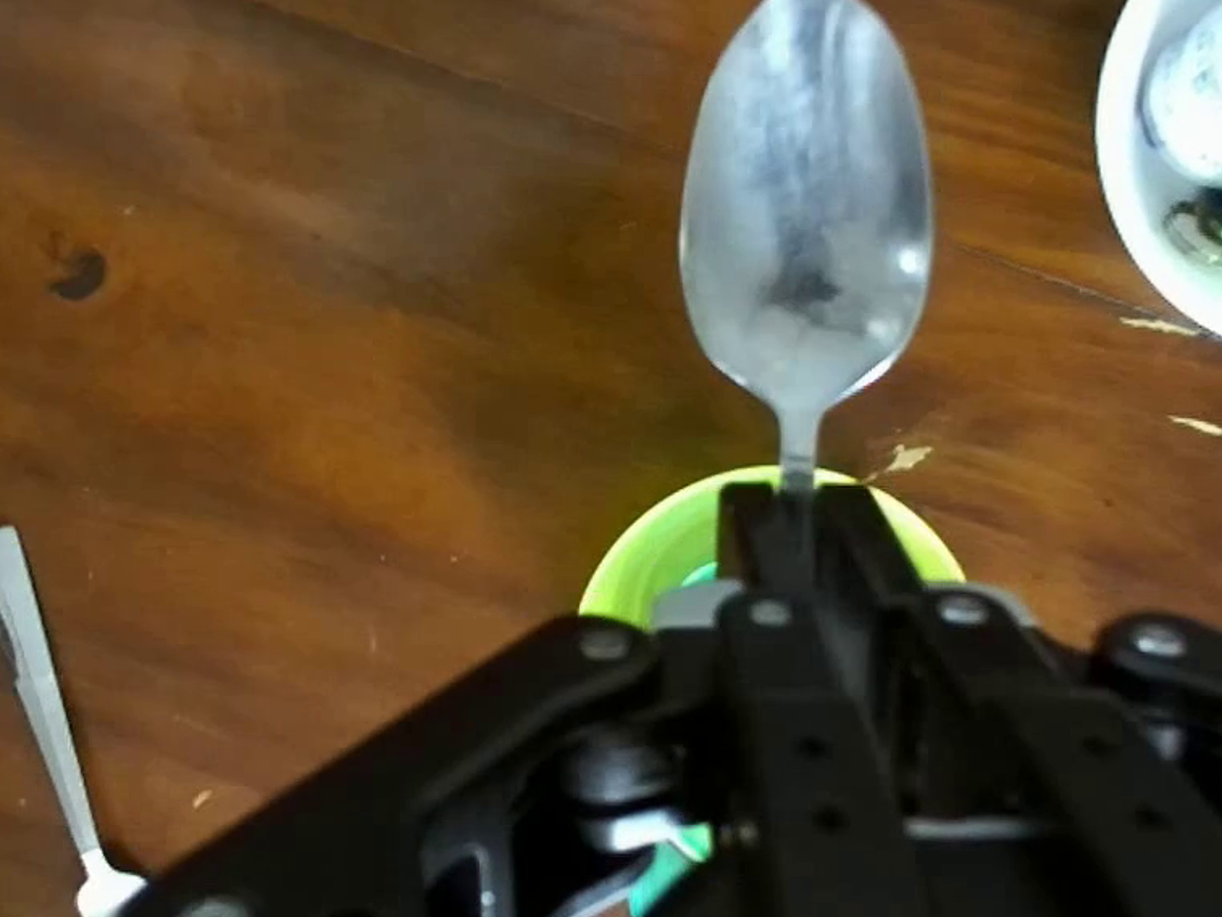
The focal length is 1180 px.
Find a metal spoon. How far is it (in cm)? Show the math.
Location: (806, 184)
Edge pixels: (678, 235), (932, 235)
Span in the image = 932 - 678 = 254 px
Real span ≈ 3.8 cm
Depth = focal length × real span / span in the image = 1180 × 3.8 / 254 = 17.7 cm
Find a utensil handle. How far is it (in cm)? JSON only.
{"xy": [39, 701], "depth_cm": 39.1}
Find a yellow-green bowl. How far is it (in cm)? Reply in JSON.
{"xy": [644, 556], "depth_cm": 34.0}
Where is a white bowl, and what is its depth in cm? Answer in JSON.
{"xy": [1137, 134], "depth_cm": 34.6}
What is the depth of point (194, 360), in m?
0.377
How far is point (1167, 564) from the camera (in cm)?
38.4
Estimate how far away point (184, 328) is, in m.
0.375
